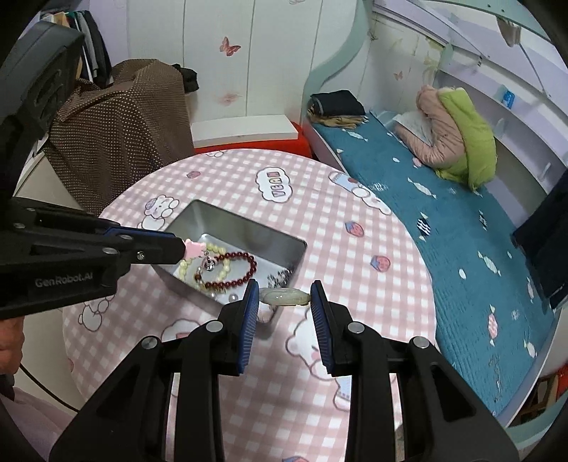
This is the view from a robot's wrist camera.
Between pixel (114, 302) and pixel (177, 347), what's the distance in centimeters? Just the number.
23.4

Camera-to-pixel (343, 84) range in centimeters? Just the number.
122.6

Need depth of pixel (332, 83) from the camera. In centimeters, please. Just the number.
121.5

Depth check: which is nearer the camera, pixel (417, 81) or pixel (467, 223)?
pixel (467, 223)

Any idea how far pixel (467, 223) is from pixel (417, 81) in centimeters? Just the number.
127.3

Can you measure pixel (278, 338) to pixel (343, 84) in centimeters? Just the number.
157.1

